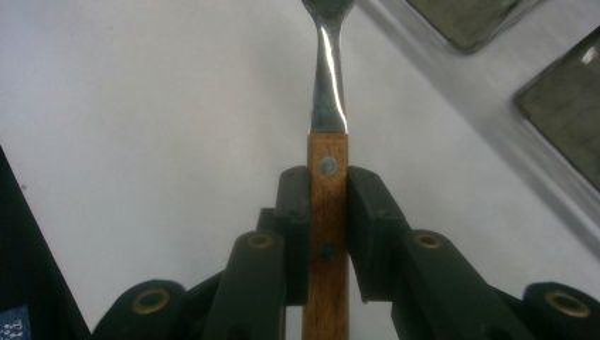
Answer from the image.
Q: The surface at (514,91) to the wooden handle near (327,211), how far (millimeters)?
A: 146
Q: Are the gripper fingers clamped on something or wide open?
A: Clamped on something
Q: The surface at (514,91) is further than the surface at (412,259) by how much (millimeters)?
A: 105
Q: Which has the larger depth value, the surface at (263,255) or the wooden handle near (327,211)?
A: wooden handle near (327,211)
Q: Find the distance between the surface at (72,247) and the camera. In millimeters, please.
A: 164
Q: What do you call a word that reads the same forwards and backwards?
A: It's called a palindrome.
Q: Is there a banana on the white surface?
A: No, no banana there
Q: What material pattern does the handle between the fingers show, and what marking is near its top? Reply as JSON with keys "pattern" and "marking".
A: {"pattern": "wood grain", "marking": "round metal rivet"}
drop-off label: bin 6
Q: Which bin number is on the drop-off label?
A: The drop-off label says bin 6.
